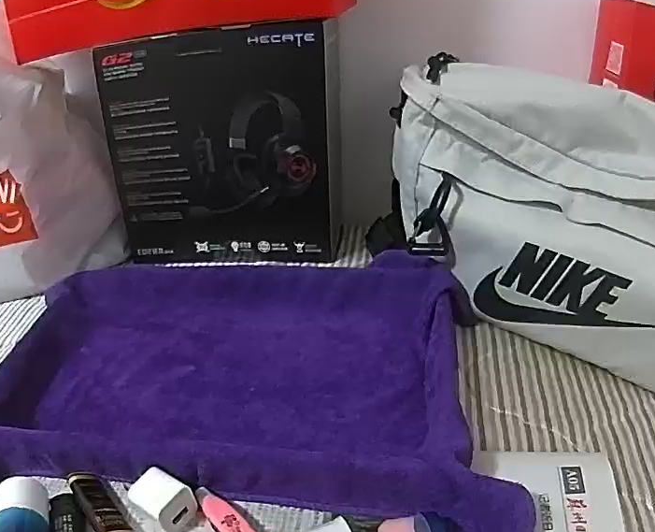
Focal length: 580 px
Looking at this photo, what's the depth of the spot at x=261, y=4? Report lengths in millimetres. 432 mm.
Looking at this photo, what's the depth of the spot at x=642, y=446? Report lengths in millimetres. 331 mm.
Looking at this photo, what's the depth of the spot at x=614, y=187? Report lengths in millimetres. 381 mm.
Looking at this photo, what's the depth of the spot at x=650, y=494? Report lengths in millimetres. 296 mm.
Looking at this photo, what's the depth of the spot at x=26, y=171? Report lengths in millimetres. 452 mm.
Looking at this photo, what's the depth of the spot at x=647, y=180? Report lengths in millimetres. 371 mm.
